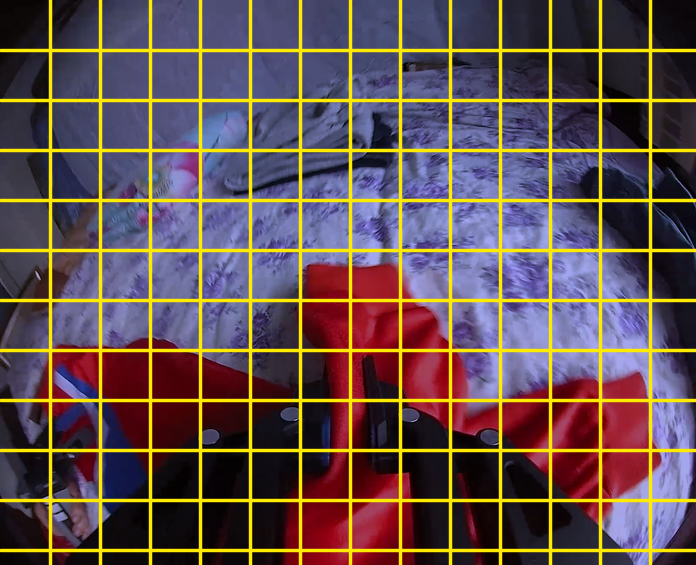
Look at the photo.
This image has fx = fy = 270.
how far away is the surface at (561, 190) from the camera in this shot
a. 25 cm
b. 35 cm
a
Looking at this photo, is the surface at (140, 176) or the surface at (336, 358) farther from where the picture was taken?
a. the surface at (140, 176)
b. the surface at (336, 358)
a
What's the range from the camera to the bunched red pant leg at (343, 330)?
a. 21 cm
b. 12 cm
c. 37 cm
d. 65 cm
b
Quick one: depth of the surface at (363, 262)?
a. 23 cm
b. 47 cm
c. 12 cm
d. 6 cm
a
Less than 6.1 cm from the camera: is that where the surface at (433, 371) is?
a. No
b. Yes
a
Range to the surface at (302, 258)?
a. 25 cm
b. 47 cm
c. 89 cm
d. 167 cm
a
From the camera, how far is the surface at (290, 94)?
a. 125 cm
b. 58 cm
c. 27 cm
b
